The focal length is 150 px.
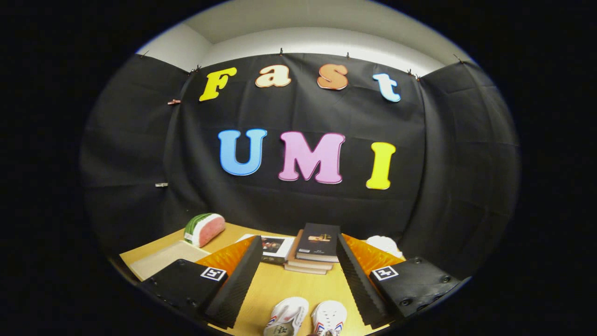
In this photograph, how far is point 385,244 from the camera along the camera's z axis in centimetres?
47.3

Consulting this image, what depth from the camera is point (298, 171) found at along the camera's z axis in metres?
0.83

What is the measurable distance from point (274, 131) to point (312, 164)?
0.980ft

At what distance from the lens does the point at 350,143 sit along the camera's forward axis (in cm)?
79.5

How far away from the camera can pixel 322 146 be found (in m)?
0.81

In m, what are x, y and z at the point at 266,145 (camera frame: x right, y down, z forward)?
(-0.206, -0.182, 0.832)

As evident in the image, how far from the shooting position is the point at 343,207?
83.2 centimetres

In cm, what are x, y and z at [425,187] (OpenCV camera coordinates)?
(77.3, 9.6, 73.6)

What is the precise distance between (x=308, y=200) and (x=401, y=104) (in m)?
0.91

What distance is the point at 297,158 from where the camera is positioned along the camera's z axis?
2.709 ft

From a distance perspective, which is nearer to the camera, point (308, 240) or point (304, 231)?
point (308, 240)

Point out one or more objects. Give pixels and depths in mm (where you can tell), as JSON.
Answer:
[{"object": "pale shallow tray", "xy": [163, 259]}, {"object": "watermelon slice", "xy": [205, 228], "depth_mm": 538}, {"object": "wooden table", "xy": [280, 284], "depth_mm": 379}]

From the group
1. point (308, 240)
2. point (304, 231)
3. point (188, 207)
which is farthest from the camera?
point (188, 207)

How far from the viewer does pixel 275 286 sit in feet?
1.20

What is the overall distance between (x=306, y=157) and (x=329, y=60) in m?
0.79

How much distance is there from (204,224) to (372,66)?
1.45 meters

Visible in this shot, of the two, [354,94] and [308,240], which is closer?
[308,240]

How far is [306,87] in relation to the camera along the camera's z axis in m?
0.77
